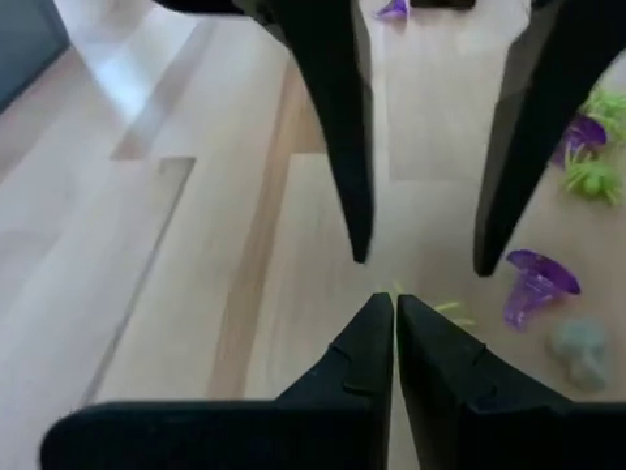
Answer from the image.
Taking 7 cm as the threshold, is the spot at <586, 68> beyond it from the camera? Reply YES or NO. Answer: YES
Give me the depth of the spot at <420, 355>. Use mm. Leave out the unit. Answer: 78
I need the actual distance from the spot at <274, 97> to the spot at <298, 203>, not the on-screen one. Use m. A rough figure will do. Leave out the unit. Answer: 0.08
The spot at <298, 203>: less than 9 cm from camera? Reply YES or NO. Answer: NO
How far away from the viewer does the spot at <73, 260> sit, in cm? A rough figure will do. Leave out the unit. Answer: 17
